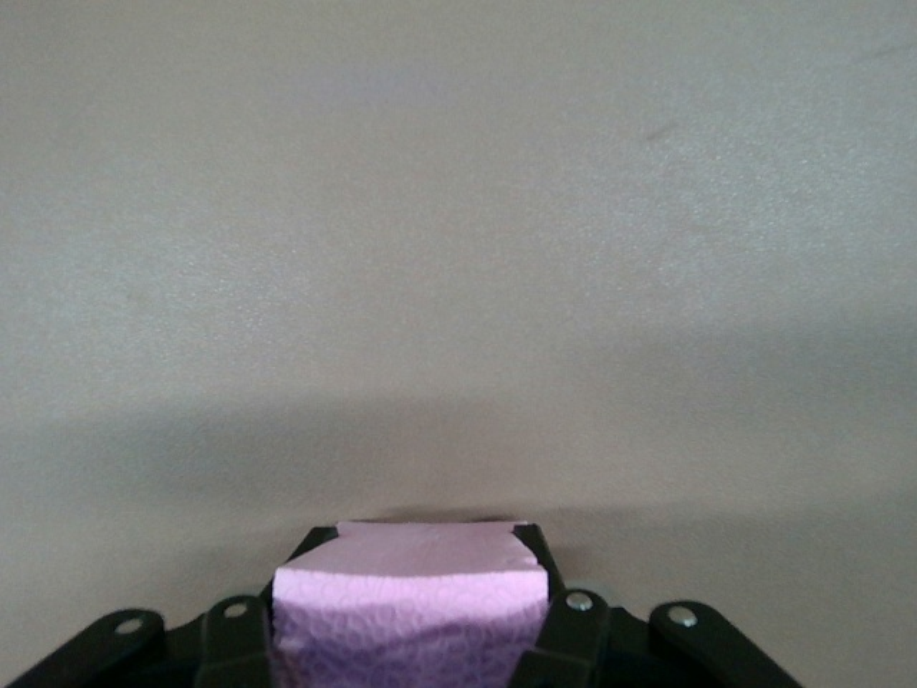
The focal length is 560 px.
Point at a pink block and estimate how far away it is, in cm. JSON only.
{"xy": [396, 605], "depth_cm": 10.9}
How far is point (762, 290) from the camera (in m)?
0.164
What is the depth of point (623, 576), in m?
0.171
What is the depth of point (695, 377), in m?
0.167
